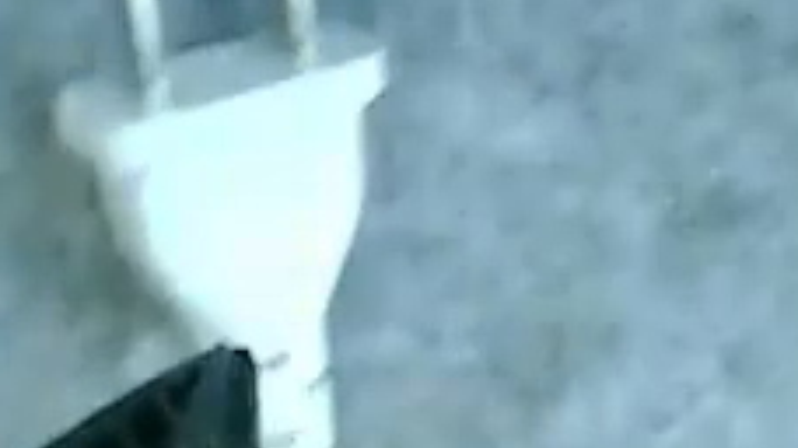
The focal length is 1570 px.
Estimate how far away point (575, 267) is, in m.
0.143
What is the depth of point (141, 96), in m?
0.130
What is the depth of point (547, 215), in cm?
14.2
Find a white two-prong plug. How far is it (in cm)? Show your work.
Location: (225, 159)
Opposite edges: (125, 247), (361, 133)
Apparent size = sqrt((361 - 125)**2 + (247 - 133)**2) = 262 px
Real size ~ 2.2 cm
Depth = focal length * real size / apparent size = 1570 * 2.2 / 262 = 13.2 cm
